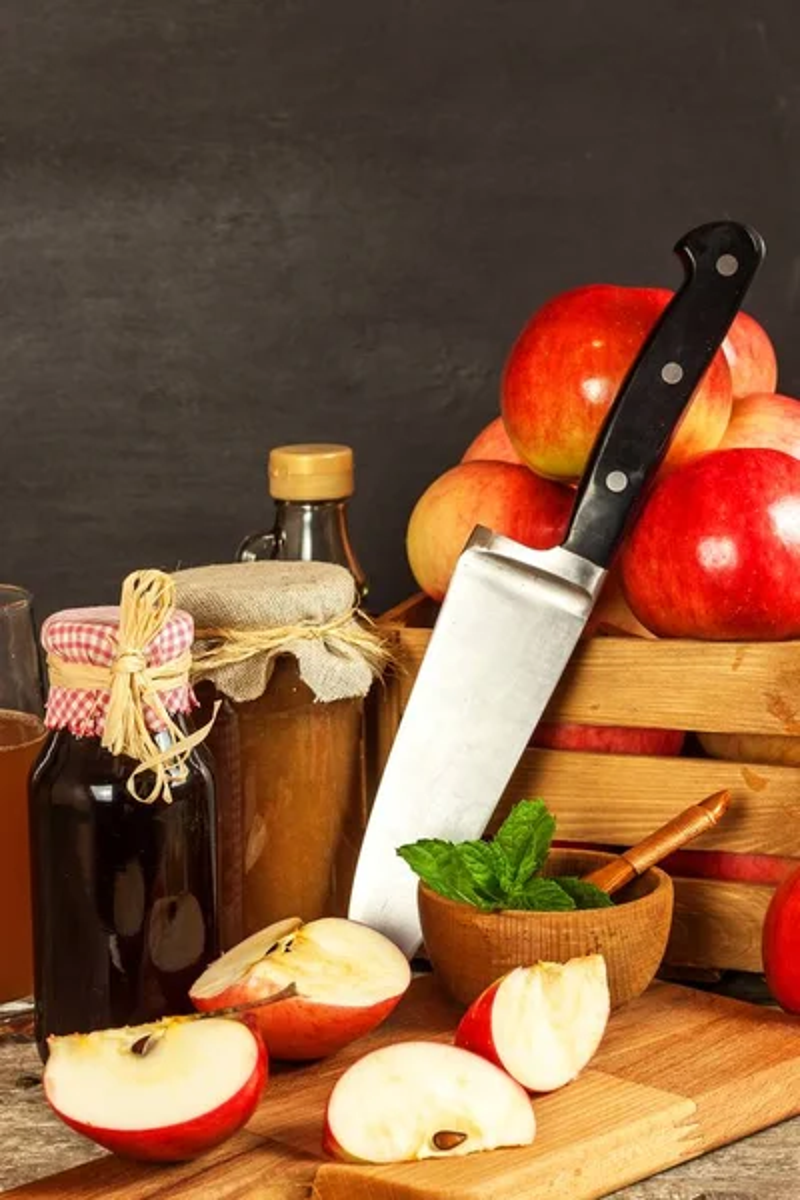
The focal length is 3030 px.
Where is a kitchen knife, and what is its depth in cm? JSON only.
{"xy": [535, 601], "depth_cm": 108.9}
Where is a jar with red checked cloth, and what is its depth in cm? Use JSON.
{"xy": [123, 817], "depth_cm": 101.4}
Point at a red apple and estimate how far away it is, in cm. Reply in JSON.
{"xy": [593, 379], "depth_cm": 112.9}
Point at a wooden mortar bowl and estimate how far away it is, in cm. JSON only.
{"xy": [551, 933], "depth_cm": 102.2}
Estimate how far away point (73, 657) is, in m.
1.008
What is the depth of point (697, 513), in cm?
108.8
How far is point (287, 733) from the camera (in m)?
1.105
